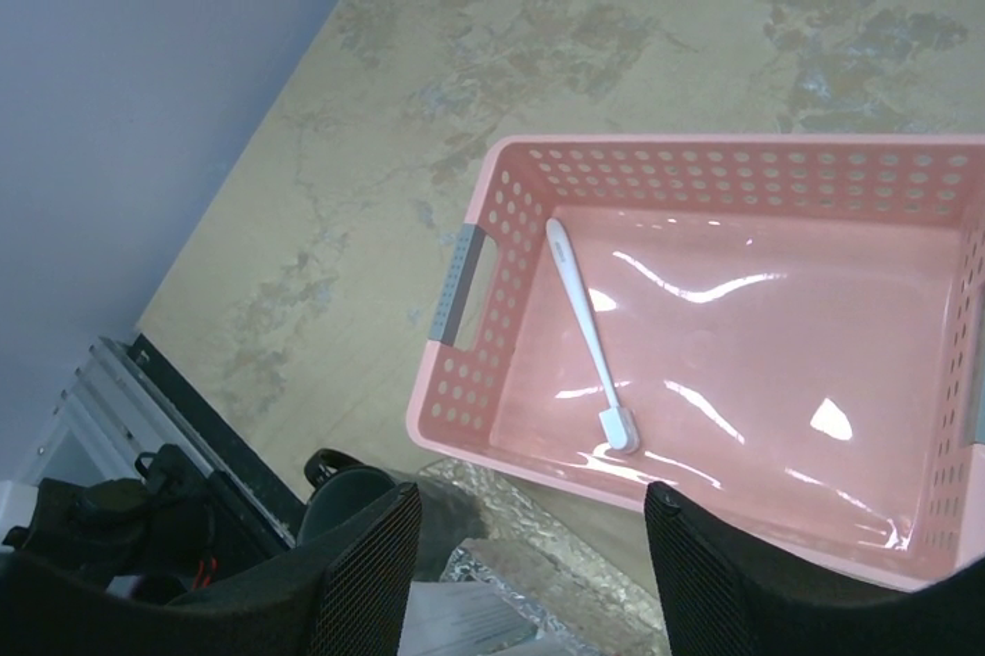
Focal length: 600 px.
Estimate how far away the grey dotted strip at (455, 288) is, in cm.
38.7
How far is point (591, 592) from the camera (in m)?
0.373
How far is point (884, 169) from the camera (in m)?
0.314
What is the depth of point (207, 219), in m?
0.660
